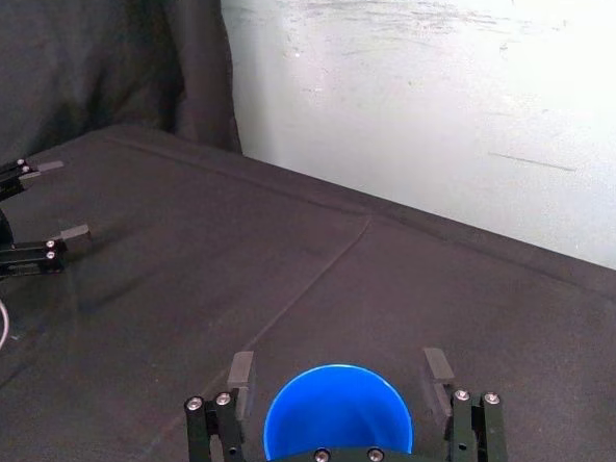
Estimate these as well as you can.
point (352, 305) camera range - 35.5 cm
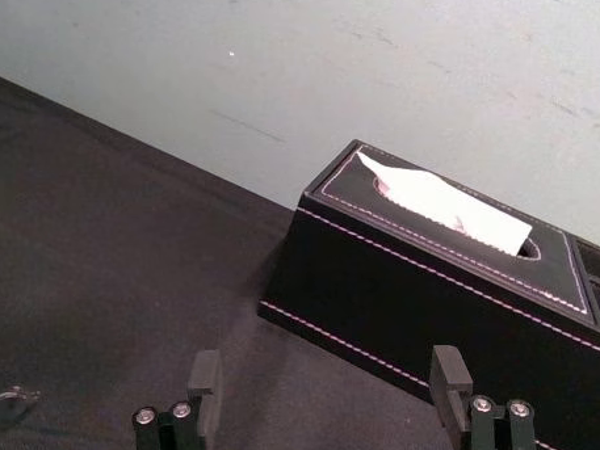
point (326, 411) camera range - 29.4 cm
